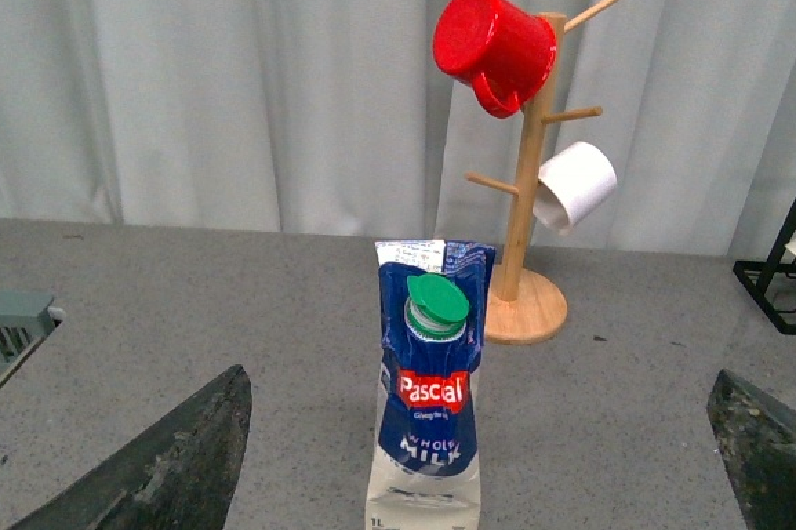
What's the move from fingertips to the milk, per gripper axis?
0.8 centimetres left, 11.6 centimetres down and 12.5 centimetres forward, relative to the hand.
